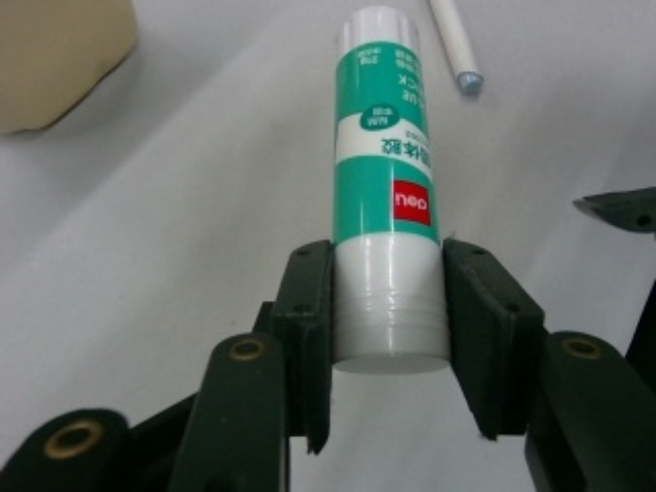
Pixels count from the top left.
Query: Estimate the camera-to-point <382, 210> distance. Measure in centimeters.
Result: Around 8.6 centimeters
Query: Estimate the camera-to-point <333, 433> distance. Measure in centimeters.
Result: Around 16.6 centimeters
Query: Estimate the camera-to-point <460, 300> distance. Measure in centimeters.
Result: Around 8.1 centimeters
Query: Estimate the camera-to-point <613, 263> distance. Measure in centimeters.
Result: Around 20.1 centimeters
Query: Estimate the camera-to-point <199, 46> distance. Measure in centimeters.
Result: Around 22.1 centimeters
